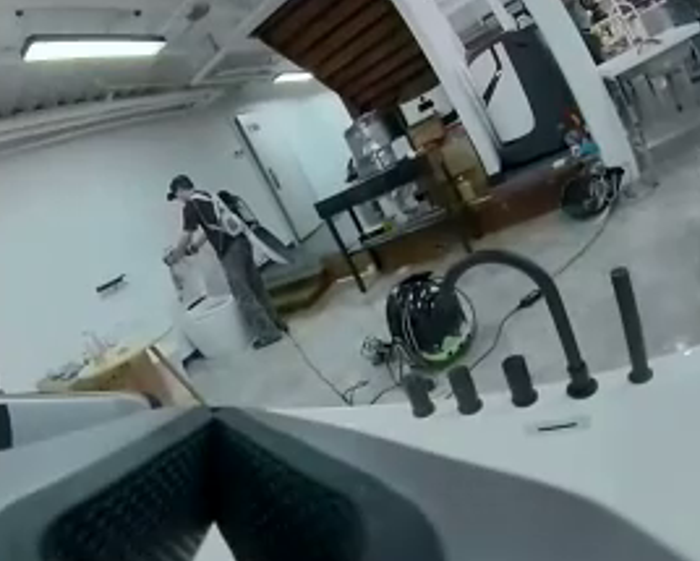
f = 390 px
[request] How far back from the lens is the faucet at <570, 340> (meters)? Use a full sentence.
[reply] Relative to the camera, the faucet at <570, 340> sits at a depth of 0.635 meters.
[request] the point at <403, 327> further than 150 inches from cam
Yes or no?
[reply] no
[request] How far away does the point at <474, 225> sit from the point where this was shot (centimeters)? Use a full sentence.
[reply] The distance between the lens and the point at <474, 225> is 305.6 centimeters.
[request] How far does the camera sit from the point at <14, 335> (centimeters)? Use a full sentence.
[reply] The depth of the point at <14, 335> is 212.0 centimeters.
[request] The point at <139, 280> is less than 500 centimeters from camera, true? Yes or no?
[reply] yes
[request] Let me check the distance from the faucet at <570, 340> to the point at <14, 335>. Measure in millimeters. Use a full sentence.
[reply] Taking depth into account, the faucet at <570, 340> and the point at <14, 335> are 3054 millimeters apart.
